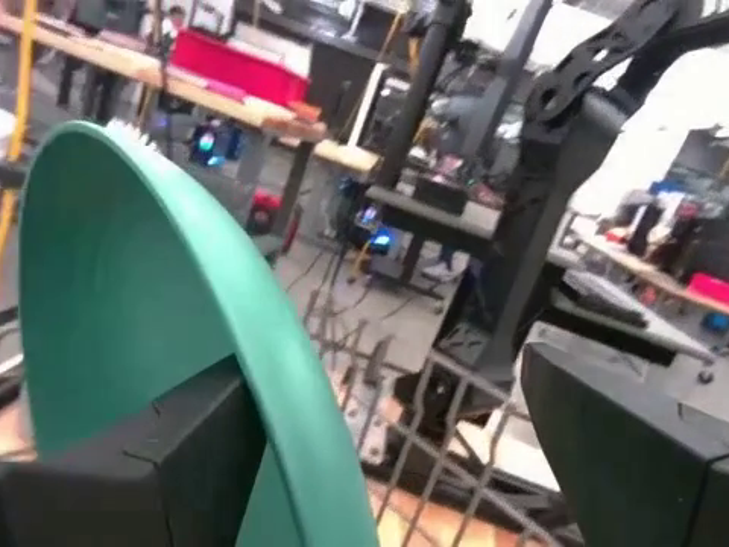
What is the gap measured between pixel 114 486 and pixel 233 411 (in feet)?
0.10

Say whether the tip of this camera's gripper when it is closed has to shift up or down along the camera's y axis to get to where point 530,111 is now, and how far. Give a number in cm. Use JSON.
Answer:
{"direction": "up", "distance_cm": 15.8}

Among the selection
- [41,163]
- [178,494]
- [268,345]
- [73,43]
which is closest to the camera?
[178,494]

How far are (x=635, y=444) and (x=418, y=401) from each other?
406 mm

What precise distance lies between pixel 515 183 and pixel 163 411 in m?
0.42

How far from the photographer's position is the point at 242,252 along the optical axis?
0.10m

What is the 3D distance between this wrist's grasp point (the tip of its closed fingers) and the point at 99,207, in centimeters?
11.8

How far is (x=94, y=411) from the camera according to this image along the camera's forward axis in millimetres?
185

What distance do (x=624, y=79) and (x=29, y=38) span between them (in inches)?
29.92

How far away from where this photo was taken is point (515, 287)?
0.44 m

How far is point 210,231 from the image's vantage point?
0.09 m

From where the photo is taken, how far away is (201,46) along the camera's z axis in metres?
2.10

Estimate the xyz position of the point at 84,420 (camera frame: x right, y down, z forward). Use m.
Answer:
(-0.107, 0.056, 0.185)

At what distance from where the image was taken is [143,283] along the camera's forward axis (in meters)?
0.17

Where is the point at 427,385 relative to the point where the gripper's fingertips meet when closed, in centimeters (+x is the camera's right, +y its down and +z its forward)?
(5.1, 8.8, 36.5)

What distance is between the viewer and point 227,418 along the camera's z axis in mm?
75

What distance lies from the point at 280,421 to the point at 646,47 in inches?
16.70

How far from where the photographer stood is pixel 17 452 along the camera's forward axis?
1.200ft

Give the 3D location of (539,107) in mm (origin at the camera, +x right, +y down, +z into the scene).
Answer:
(147, -140, 414)

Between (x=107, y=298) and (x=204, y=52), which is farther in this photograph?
(x=204, y=52)

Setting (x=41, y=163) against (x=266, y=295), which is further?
(x=41, y=163)

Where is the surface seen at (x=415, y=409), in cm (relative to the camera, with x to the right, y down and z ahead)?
(5.0, 13.5, 48.7)

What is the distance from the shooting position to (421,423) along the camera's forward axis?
494mm

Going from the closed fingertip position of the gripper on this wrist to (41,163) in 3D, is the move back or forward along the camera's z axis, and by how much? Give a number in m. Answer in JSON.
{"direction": "forward", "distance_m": 0.041}

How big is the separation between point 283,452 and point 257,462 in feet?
0.06

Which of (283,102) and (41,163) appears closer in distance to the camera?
(41,163)

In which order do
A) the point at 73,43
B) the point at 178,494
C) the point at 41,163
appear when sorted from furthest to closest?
the point at 73,43
the point at 41,163
the point at 178,494
